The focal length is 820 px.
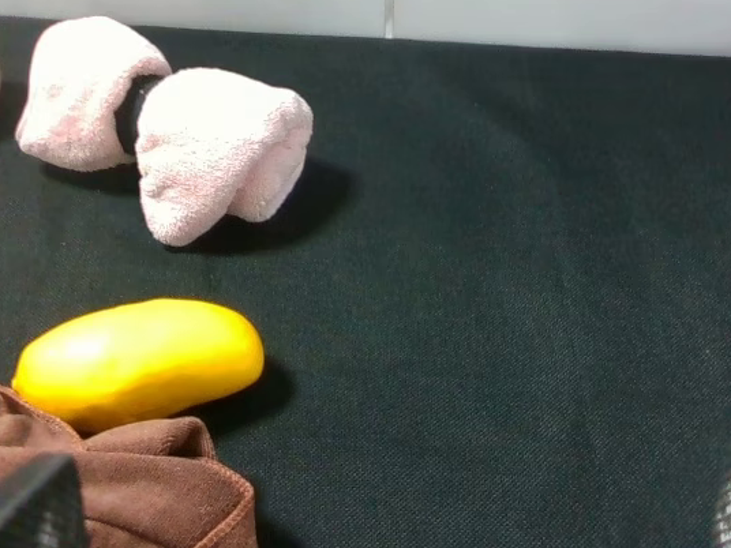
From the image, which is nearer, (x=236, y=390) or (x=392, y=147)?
(x=236, y=390)

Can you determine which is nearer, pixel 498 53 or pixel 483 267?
pixel 483 267

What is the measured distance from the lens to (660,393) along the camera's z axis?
1.477 feet

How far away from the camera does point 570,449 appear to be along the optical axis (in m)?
0.426

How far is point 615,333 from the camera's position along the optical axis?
0.478m

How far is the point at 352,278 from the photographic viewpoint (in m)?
0.505

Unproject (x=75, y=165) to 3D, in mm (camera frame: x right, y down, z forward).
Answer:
(-189, -71, 545)

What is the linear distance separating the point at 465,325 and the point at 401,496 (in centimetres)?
11.8

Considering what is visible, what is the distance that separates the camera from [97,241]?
20.55 inches

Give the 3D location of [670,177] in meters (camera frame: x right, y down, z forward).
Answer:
(0.210, -0.066, 0.571)

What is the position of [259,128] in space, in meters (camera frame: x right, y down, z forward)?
(-0.063, -0.087, 0.495)

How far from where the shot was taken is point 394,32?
685 millimetres

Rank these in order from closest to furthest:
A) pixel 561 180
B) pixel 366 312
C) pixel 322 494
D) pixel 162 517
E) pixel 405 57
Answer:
pixel 162 517 < pixel 322 494 < pixel 366 312 < pixel 561 180 < pixel 405 57

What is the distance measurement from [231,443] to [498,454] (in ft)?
0.455

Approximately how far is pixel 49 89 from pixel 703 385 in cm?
43.1

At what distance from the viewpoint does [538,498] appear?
40.7cm

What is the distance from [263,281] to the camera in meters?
0.503

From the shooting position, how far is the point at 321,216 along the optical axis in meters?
0.542

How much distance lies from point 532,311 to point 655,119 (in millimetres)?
220

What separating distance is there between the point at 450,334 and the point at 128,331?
18.0 centimetres

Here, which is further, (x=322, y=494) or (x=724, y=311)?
(x=724, y=311)

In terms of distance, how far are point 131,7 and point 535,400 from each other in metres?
0.468

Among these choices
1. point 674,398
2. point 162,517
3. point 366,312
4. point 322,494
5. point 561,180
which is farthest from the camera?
point 561,180
